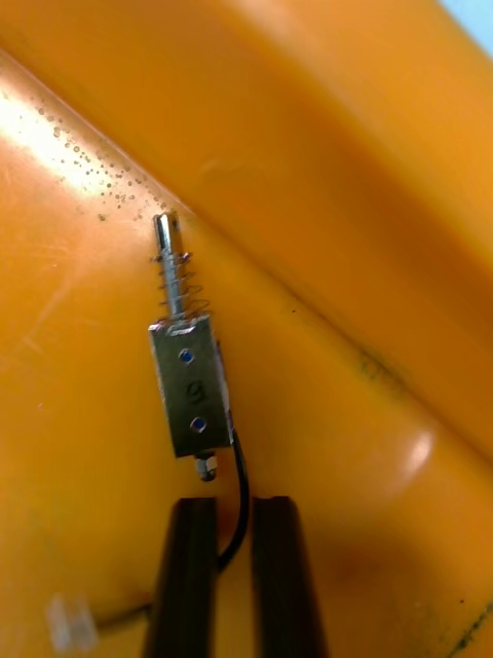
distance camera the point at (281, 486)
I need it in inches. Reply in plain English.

It's 4.3 inches away.

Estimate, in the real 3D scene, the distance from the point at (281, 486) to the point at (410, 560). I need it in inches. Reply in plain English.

About 1.8 inches.

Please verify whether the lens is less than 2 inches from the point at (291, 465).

nope

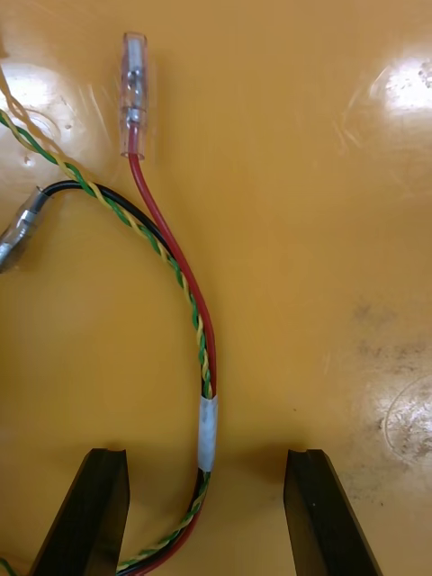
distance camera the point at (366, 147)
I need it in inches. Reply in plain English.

It's 3.1 inches away.

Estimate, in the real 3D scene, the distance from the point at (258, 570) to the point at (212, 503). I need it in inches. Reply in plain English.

About 1.2 inches.

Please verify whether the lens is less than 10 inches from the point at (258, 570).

yep

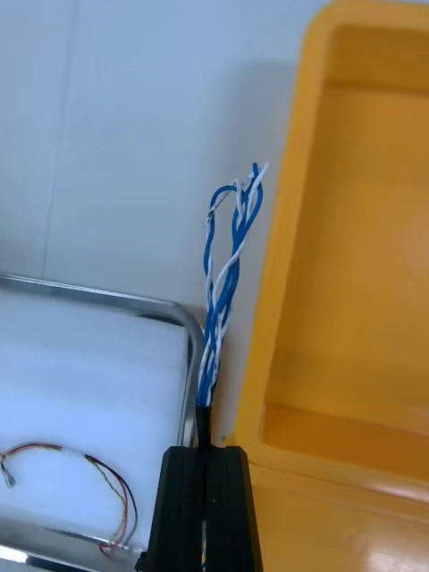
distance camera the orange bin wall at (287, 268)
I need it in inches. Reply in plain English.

It's 9.1 inches away.

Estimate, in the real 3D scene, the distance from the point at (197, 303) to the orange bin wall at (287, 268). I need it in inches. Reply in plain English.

About 3.9 inches.

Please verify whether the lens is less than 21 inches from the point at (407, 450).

yep

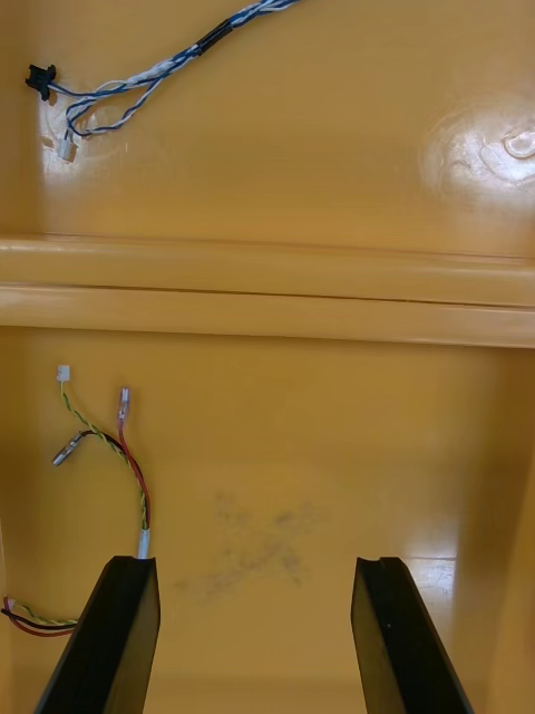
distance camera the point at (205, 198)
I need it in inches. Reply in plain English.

It's 8.4 inches away.

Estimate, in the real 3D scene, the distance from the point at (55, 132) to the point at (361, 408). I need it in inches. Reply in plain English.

About 8.1 inches.

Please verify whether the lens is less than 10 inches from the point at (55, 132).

yep

